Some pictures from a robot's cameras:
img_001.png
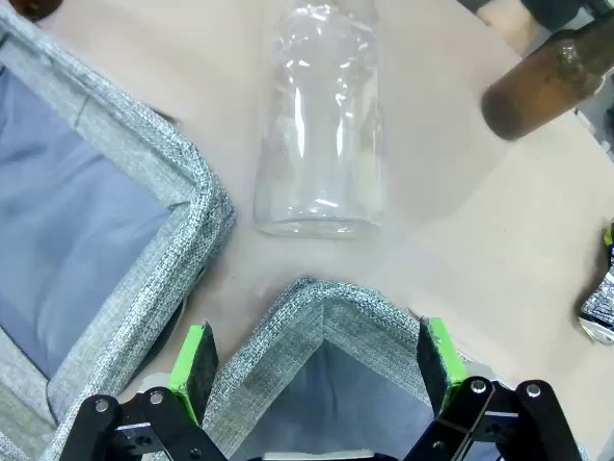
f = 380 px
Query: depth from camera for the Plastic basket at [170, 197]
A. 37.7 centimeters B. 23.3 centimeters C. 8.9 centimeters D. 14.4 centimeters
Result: B
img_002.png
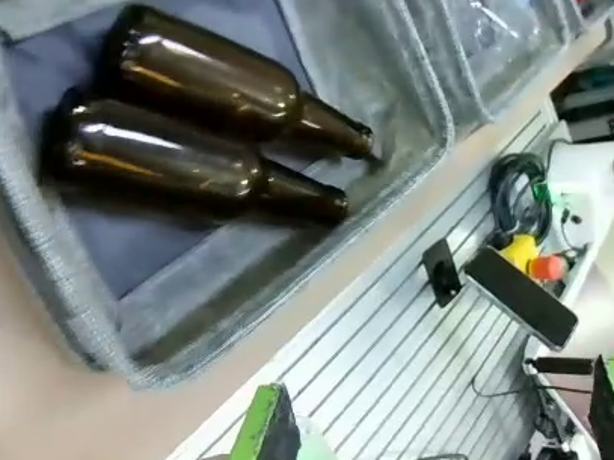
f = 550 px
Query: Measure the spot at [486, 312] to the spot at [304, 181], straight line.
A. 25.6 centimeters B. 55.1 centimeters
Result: B
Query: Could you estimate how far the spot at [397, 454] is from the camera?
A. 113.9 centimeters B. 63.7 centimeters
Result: B
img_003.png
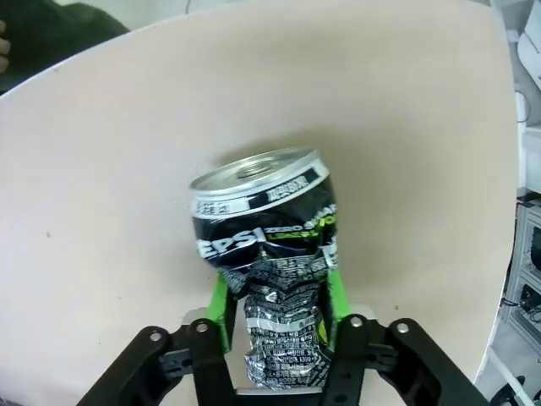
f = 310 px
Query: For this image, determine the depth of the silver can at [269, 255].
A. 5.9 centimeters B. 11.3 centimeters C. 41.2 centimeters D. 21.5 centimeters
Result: B
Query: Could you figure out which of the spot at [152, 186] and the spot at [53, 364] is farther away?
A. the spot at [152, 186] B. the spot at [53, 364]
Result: B
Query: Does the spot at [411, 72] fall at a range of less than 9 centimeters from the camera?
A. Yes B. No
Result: B
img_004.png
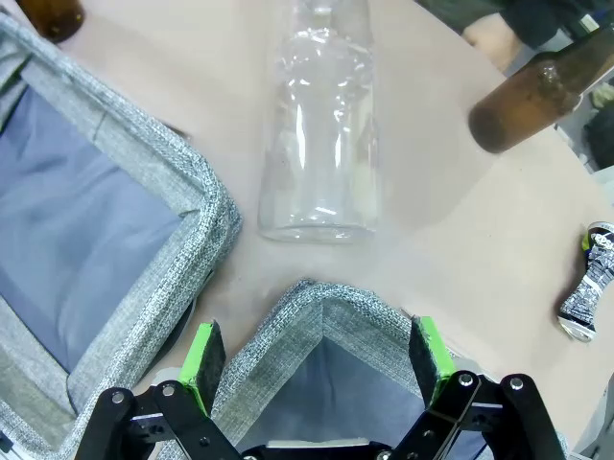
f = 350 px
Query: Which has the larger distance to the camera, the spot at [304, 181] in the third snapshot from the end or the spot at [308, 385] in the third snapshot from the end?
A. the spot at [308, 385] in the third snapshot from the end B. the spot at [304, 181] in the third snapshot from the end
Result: A
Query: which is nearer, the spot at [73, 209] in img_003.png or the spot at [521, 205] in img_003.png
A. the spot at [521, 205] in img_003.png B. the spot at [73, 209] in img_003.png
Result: B
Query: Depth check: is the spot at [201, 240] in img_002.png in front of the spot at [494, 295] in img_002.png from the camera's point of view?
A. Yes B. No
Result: A
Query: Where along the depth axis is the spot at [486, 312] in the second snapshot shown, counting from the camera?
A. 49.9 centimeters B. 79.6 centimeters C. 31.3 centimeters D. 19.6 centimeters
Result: B
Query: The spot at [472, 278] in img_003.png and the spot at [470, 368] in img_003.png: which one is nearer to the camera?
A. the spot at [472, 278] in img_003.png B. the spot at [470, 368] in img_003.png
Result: A
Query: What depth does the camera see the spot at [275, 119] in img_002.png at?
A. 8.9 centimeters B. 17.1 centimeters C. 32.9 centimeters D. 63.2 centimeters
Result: C
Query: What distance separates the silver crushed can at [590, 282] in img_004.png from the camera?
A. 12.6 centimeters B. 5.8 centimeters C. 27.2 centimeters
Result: C
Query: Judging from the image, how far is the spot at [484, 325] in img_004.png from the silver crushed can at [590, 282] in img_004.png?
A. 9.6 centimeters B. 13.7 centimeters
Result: B
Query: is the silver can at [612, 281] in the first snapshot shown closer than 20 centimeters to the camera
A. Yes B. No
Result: B
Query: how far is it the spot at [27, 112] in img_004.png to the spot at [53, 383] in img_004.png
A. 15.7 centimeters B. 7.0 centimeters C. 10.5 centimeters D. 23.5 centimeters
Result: D
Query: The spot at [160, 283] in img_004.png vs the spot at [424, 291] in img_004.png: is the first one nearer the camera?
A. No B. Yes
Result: B
